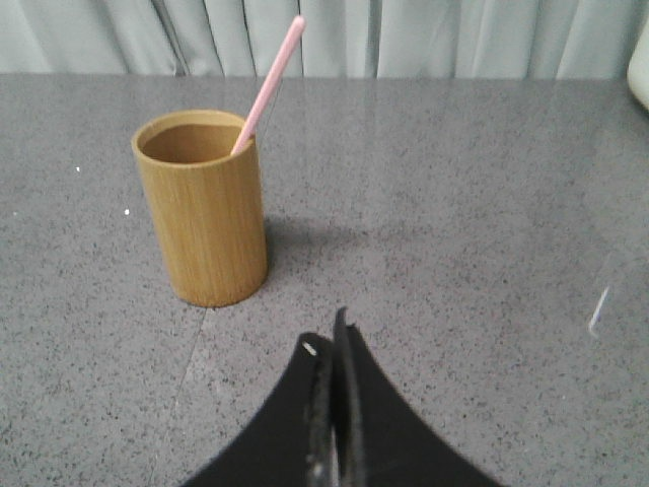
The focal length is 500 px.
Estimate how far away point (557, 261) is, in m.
0.43
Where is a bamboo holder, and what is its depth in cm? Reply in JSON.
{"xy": [201, 190], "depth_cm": 32.3}
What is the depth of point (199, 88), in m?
0.72
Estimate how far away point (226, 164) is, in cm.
32.0
